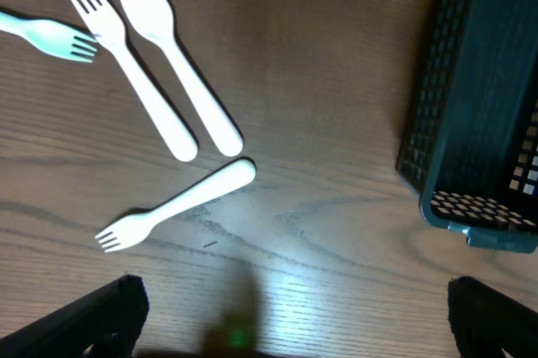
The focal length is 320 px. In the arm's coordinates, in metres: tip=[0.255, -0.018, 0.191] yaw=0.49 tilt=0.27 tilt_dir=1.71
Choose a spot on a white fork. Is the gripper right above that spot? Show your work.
White fork: at (129, 230)
Going straight down, the gripper lands at: (270, 171)
Offset right in the picture ~ -0.128 m
Offset up in the picture ~ -0.053 m
Picture right, in the arm's axes = (cos(yaw), sin(yaw)) = (cos(0.49), sin(0.49)) = (0.882, 0.471)
Picture up, in the arm's axes = (-sin(yaw), cos(yaw)) = (-0.471, 0.882)
Move = offset right * picture right + offset up * picture up = -0.128 * (0.882, 0.471) + (-0.053) * (-0.471, 0.882) = (-0.088, -0.107) m
New position = tip + move = (0.255, -0.018) + (-0.088, -0.107) = (0.167, -0.125) m
Length of the move = sqrt((-0.088)**2 + (-0.107)**2) = 0.139 m
Lined up (within 0.02 m)? 0.139 >= 0.02, so no
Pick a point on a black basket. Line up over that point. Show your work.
Black basket: at (503, 158)
Going straight down, the gripper lands at: (270, 171)
Offset right in the picture ~ 0.219 m
Offset up in the picture ~ 0.013 m
Picture right, in the arm's axes = (cos(yaw), sin(yaw)) = (cos(0.49), sin(0.49)) = (0.882, 0.471)
Picture up, in the arm's axes = (-sin(yaw), cos(yaw)) = (-0.471, 0.882)
Move = offset right * picture right + offset up * picture up = 0.219 * (0.882, 0.471) + 0.013 * (-0.471, 0.882) = (0.187, 0.115) m
New position = tip + move = (0.255, -0.018) + (0.187, 0.115) = (0.442, 0.097) m
Length of the move = sqrt(0.187**2 + 0.115**2) = 0.220 m
Lined up before the move (within 0.02 m)? 0.220 >= 0.02, so no
